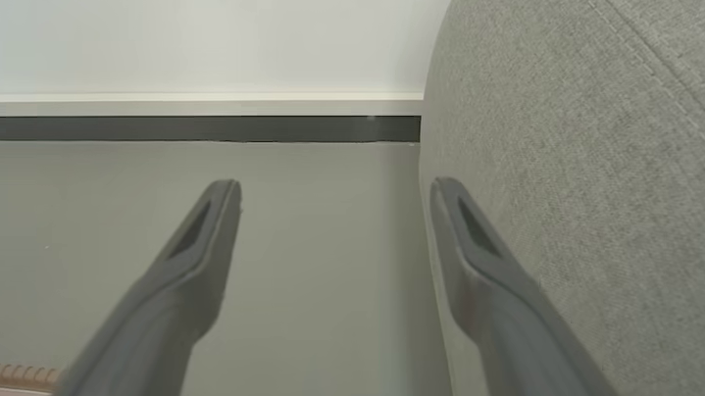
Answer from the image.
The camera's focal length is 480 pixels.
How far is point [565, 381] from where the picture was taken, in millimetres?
62
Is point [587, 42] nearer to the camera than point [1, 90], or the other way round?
point [587, 42]
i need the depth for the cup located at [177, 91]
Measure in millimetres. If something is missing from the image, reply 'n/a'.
n/a
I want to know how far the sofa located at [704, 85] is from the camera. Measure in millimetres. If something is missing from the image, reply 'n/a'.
117
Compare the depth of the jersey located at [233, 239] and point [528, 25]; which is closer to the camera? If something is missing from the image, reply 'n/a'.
n/a
